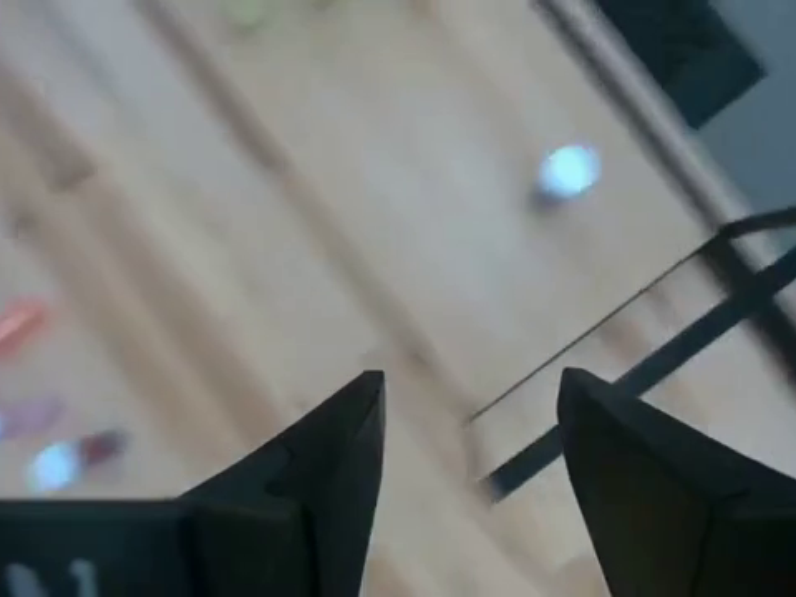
Question: Is the fingertip distance to the red bottle shorter than 40in? (yes/no)
Answer: Yes

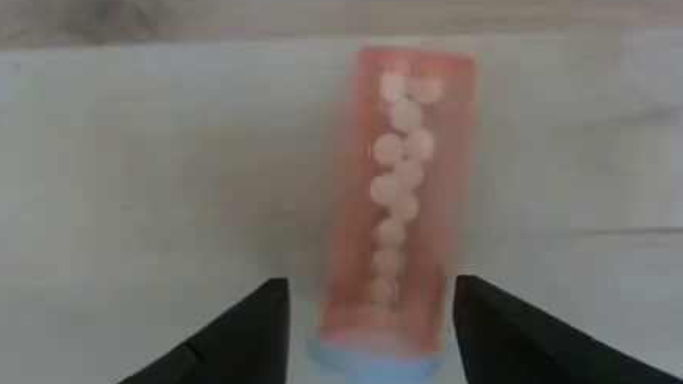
Question: Is the fingertip distance to the white cap at x=371, y=364 shorter than 0.3in? (yes/no)
Answer: No

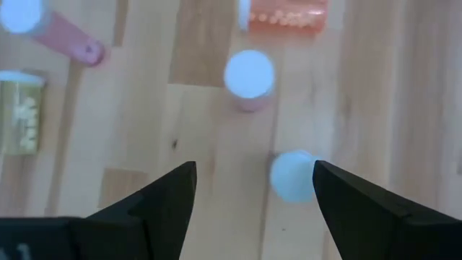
Question: Is the fingertip distance to the white-capped upright bottle shorter than 1in? (yes/no)
Answer: No

